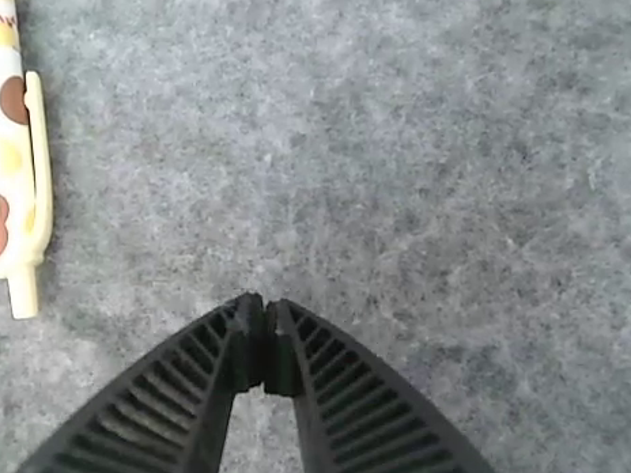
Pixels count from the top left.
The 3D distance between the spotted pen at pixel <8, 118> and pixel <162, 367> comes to 79 mm.
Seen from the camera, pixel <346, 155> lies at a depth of 144 mm.
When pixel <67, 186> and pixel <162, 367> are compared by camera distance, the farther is pixel <67, 186>.
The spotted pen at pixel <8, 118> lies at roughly 144 mm from the camera.
